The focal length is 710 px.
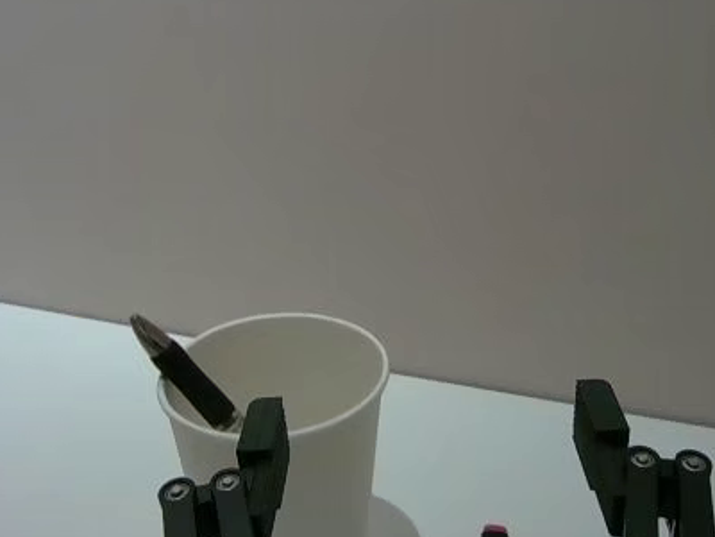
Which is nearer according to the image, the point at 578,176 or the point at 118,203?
the point at 578,176

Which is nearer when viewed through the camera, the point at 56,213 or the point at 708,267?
the point at 708,267

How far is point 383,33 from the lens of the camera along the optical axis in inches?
15.34

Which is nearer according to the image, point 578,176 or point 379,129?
point 578,176

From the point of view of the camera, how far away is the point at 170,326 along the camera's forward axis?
536 mm

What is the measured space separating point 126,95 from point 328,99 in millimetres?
146

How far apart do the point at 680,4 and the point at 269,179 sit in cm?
26.3

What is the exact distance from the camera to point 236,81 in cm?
43.7

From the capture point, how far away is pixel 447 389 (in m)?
0.463

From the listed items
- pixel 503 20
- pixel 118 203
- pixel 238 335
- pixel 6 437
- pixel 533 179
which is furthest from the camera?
pixel 118 203

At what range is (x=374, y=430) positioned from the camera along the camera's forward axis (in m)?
0.280

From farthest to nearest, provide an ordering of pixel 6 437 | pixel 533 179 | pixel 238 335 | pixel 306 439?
pixel 6 437
pixel 533 179
pixel 238 335
pixel 306 439

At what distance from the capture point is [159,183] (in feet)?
1.606

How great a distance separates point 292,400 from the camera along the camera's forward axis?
331 millimetres

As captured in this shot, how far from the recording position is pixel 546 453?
40.2cm

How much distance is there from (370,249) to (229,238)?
10.2 cm

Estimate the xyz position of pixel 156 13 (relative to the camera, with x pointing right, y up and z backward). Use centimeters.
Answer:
(-12.6, 16.0, -43.8)

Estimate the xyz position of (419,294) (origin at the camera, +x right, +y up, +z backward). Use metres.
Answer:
(0.040, -0.016, -0.451)

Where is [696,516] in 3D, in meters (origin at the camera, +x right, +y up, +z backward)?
(0.063, -0.046, -0.131)

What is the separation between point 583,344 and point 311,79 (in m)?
0.229

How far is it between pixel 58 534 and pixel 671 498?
0.321 meters

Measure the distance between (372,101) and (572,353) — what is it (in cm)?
19.5

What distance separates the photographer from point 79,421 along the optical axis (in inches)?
17.50
